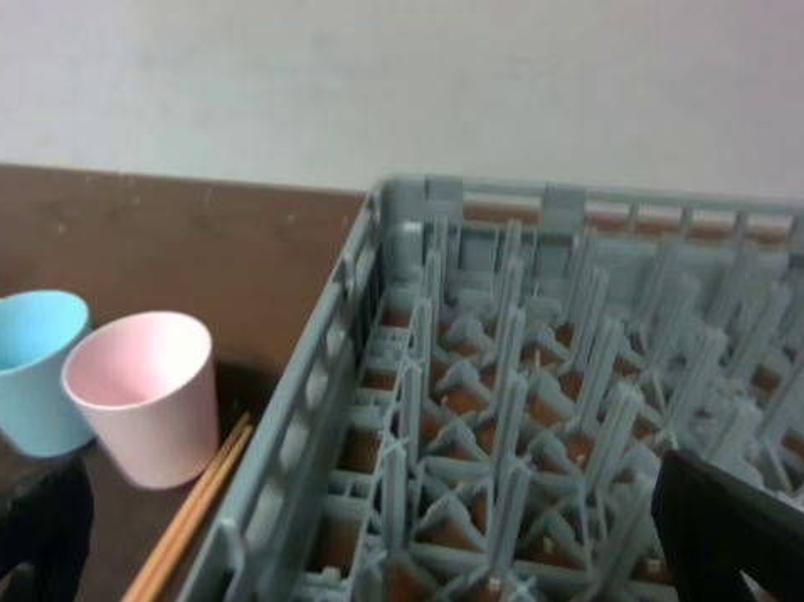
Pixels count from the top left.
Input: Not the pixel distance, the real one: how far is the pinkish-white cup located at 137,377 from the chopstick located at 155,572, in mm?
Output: 110 millimetres or so.
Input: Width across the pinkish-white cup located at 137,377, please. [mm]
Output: About 68 millimetres across.
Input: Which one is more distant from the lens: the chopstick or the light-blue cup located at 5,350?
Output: The light-blue cup is further away.
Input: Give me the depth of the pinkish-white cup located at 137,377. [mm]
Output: 329 millimetres or so.
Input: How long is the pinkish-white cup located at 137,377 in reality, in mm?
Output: It's about 98 millimetres long.
